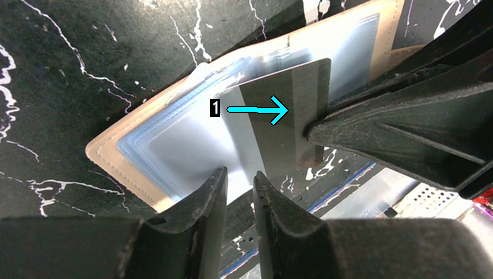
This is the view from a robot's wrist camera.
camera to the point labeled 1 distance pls Roughly 13.0 centimetres.
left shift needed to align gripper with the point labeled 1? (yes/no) no
